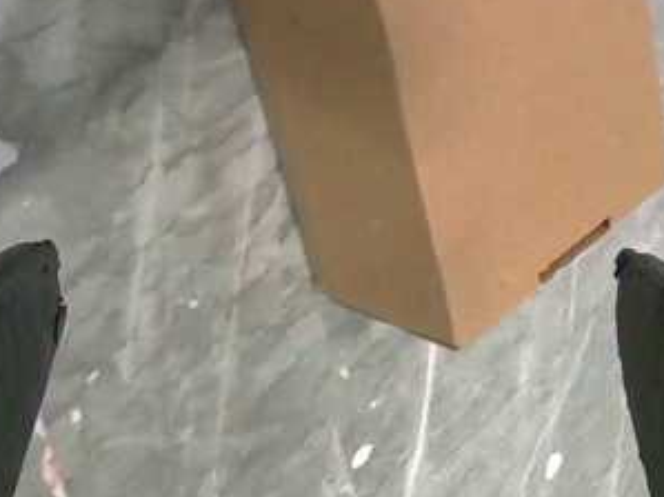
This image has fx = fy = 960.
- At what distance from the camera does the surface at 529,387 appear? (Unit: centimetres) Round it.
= 34
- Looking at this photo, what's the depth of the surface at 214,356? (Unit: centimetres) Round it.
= 24
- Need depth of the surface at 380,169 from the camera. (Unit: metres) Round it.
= 0.21
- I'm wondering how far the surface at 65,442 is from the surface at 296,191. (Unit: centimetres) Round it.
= 8
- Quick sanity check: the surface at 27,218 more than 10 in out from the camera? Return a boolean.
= False
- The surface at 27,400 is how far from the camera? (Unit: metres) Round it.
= 0.14
